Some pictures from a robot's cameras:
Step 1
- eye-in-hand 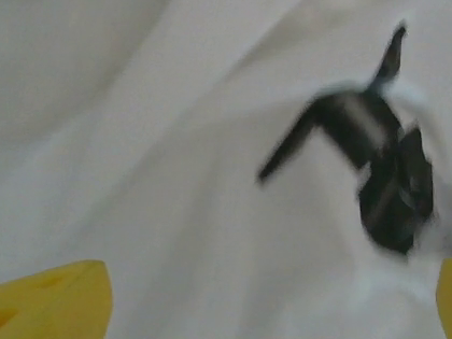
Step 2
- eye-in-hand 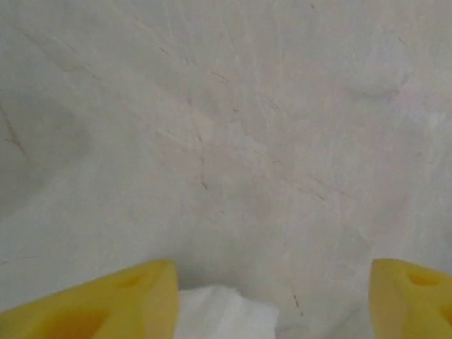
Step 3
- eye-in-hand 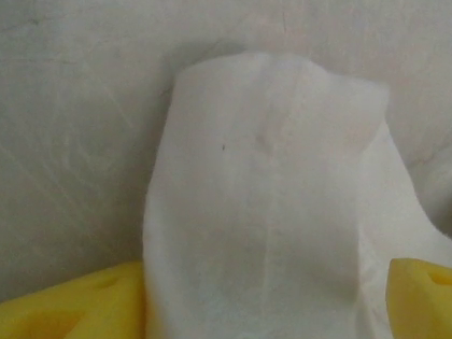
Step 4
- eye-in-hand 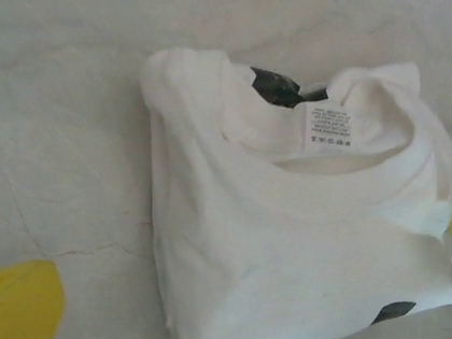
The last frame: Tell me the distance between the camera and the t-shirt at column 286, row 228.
about 21.2 cm
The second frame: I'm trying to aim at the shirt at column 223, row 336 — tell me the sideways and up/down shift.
1.9 cm left; 8.2 cm down
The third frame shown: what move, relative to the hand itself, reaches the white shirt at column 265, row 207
0.2 cm left; 1.6 cm up; 0.5 cm forward
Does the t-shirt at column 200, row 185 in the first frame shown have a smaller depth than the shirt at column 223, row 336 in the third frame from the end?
no
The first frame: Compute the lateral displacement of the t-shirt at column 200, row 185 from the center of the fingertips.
3.4 cm left
